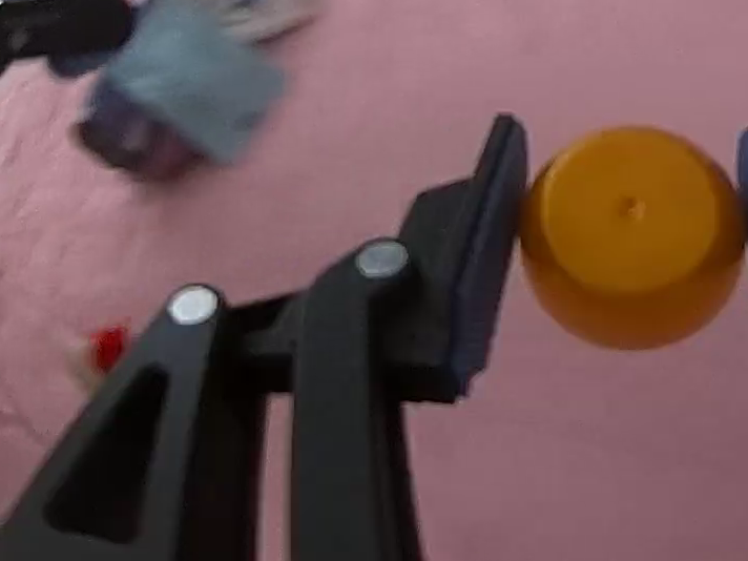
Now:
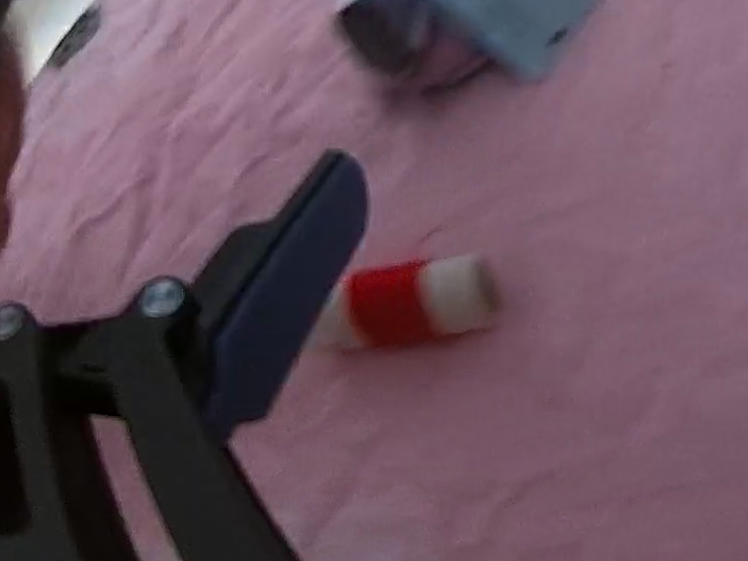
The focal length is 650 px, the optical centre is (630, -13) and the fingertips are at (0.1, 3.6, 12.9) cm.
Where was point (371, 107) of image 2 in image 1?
[133, 194]
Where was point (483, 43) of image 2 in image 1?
[185, 138]
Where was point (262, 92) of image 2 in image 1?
[69, 190]
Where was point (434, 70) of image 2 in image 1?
[161, 163]
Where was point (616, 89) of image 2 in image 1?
[282, 165]
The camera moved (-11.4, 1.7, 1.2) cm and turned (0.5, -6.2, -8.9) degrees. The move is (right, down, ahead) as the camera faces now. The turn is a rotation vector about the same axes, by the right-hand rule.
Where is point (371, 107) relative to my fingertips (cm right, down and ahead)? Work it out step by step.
Same point in image 1: (133, 194)
Lens distortion: too large to triangulate
Depth ≈ 22.4 cm
Right of the camera ≈ -9.6 cm
Down from the camera ≈ 4.4 cm
Offset = (right, down, depth) - fingertips = (-9.6, 4.4, 22.4) - (0.1, 3.6, 12.9) = (-9.7, 0.8, 9.5) cm
Between the fingers? no
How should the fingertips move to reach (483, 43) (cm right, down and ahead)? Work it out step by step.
Same point in image 1: (185, 138)
Lens distortion: too large to triangulate
Depth ≈ 22.3 cm
Right of the camera = (x - centre x) * depth / focal length = (483 - 630) * 22.3 / 650 = -5.0 cm
Down from the camera = (y - centre y) * depth / focal length = (43 - (-13)) * 22.3 / 650 = 1.9 cm
Offset = (right, down, depth) - fingertips = (-5.0, 1.9, 22.3) - (0.1, 3.6, 12.9) = (-5.1, -1.7, 9.4) cm
Between the fingers? no
